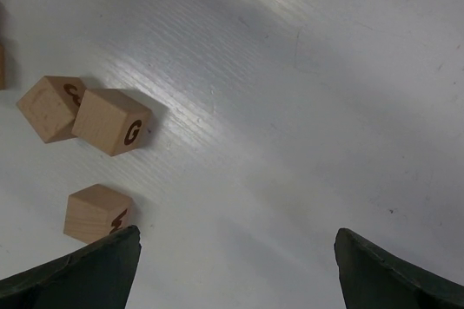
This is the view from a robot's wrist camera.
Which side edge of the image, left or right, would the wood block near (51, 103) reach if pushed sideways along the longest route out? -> Right
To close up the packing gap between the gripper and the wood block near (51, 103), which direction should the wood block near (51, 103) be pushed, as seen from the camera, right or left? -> Right
